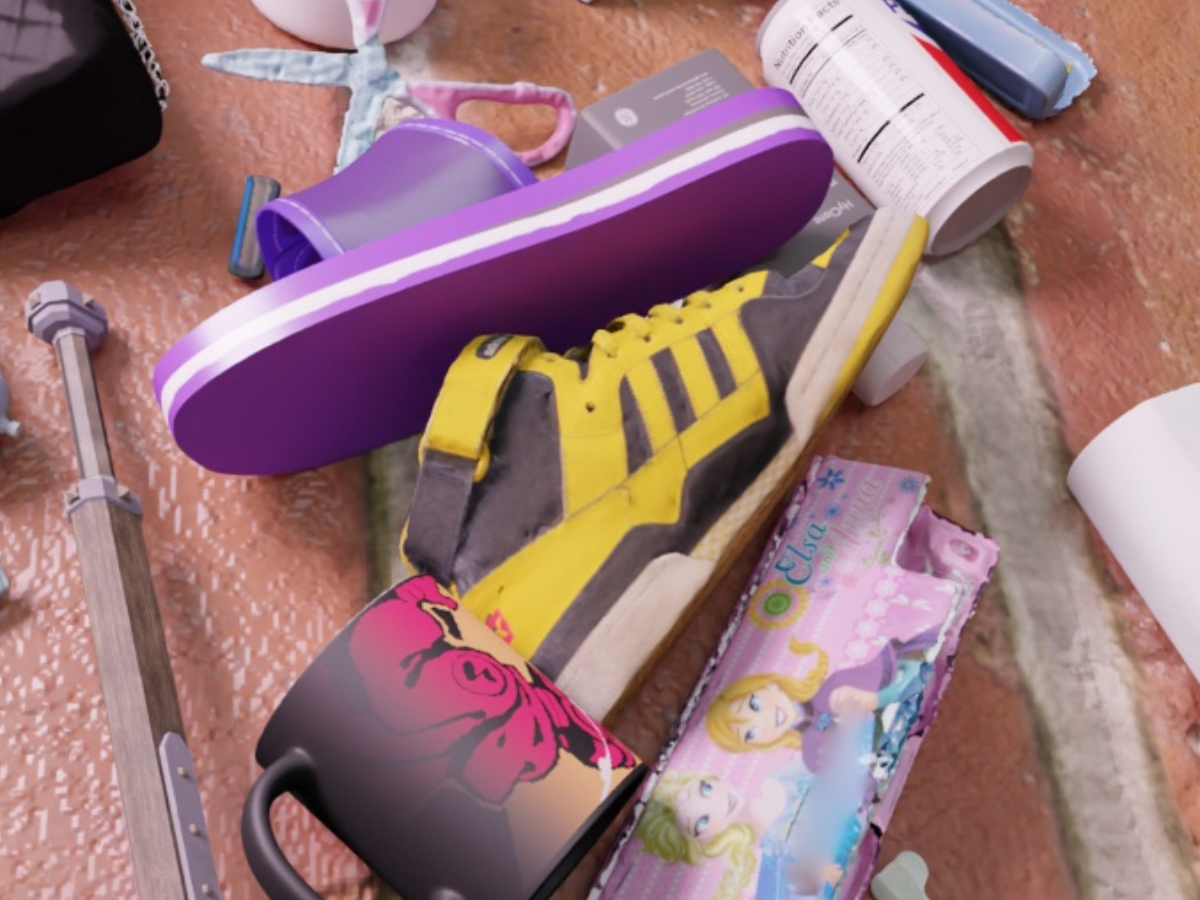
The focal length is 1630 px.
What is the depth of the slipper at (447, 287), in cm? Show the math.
Edge pixels: (168, 429), (832, 163)
Real size across the view ~ 27.3 cm
Size in the image = sqrt((832 - 168)**2 + (429 - 163)**2) = 715 px
Depth = focal length * real size / size in the image = 1630 * 27.3 / 715 = 62.2 cm
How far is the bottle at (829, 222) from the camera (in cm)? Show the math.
Edge pixels: (593, 103), (924, 364)
Real size across the view ~ 18.4 cm
Size in the image = sqrt((924 - 593)**2 + (364 - 103)**2) = 422 px
Depth = focal length * real size / size in the image = 1630 * 18.4 / 422 = 71.1 cm
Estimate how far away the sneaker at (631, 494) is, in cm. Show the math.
Edge pixels: (917, 215), (551, 681)
Real size across the view ~ 22.3 cm
Size in the image = sqrt((917 - 551)**2 + (681 - 215)**2) = 593 px
Depth = focal length * real size / size in the image = 1630 * 22.3 / 593 = 61.3 cm
